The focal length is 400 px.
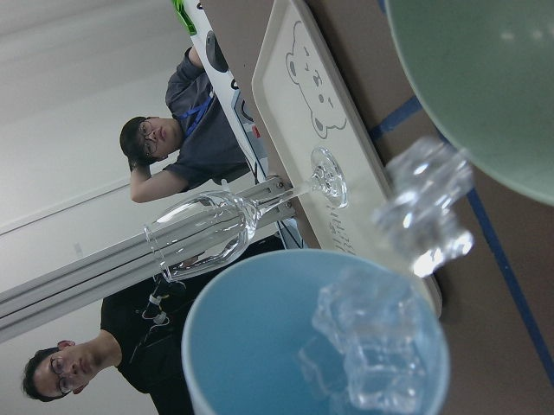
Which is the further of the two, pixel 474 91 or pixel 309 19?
pixel 309 19

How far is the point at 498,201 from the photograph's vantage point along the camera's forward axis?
0.226 meters

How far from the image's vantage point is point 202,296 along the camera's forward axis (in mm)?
164

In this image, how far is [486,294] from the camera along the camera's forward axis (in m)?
0.271

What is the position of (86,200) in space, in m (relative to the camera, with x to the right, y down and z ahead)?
(-1.127, -0.058, 2.382)

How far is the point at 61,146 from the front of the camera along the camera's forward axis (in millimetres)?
2387

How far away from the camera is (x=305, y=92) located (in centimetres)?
40.3

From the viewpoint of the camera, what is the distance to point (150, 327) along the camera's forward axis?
1184 millimetres

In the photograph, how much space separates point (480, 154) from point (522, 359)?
0.187m

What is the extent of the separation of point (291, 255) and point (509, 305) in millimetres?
162

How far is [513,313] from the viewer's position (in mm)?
253

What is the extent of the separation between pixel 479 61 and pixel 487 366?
244 mm

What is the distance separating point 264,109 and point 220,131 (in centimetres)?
100.6

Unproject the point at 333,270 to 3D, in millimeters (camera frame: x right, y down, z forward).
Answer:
(26, 27, 183)

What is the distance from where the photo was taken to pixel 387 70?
0.888ft

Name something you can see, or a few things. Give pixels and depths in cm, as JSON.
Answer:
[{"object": "bowl", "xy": [485, 78], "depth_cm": 15.6}]

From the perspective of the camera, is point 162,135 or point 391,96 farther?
point 162,135
